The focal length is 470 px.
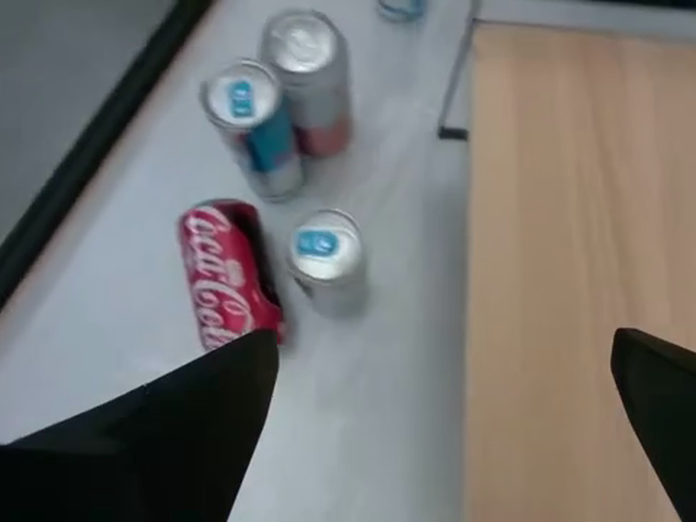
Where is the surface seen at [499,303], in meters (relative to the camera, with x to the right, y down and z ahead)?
(0.087, 0.025, 0.261)

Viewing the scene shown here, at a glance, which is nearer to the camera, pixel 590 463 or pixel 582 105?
pixel 590 463

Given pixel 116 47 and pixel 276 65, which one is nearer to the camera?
pixel 276 65

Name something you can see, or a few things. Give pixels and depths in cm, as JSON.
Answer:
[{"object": "red cola can", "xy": [226, 276], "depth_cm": 35.4}, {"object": "upright silver can", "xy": [326, 261], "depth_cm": 28.4}]

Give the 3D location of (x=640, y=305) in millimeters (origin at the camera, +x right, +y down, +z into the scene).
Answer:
(171, 26, 257)

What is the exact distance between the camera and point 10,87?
145.4 cm

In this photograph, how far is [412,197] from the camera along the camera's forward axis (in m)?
0.434

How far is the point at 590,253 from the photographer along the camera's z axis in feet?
0.871

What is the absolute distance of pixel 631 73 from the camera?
0.293 m

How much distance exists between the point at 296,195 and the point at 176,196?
108mm

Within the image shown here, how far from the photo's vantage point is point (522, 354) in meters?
0.254

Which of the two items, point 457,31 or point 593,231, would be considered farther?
point 457,31

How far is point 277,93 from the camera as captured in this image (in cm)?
31.3

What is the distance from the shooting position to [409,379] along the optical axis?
1.300ft

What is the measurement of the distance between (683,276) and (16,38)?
5.992 feet

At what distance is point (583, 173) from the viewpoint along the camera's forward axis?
27.7 centimetres

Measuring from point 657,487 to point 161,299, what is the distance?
38.5 cm

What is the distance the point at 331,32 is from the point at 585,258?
0.770ft
